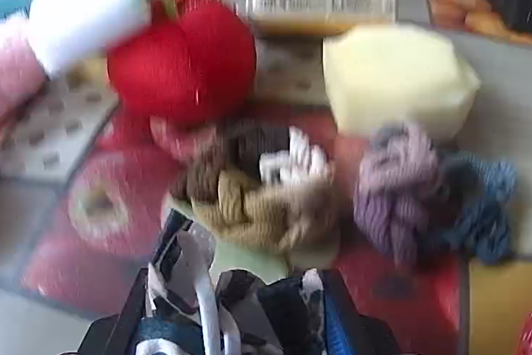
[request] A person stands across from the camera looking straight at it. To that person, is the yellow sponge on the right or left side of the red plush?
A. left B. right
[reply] A
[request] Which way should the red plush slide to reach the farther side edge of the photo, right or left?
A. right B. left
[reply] A
